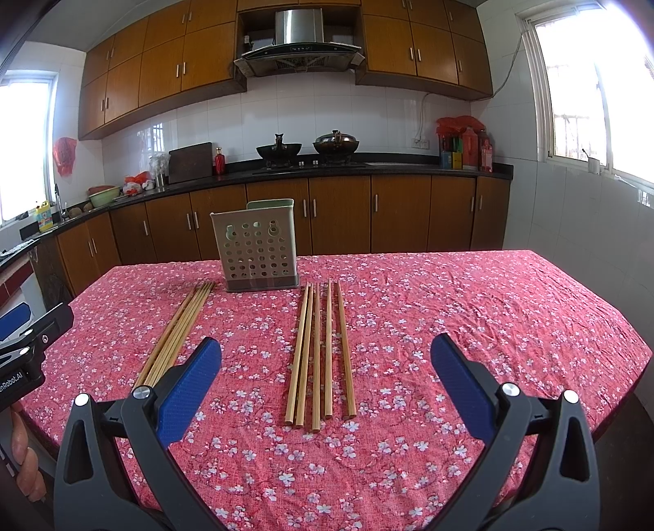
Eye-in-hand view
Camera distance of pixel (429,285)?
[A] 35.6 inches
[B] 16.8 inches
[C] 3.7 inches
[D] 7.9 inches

[B]

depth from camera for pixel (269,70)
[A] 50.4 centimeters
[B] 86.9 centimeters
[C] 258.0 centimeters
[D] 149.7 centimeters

[D]

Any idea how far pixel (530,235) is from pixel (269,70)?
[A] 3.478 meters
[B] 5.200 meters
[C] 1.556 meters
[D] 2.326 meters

[D]

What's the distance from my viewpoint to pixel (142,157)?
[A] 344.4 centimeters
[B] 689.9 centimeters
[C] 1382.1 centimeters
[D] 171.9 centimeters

[D]

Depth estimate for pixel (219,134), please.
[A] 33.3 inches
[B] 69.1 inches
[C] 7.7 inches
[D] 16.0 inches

[B]

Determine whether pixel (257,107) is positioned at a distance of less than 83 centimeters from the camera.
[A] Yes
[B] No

[B]

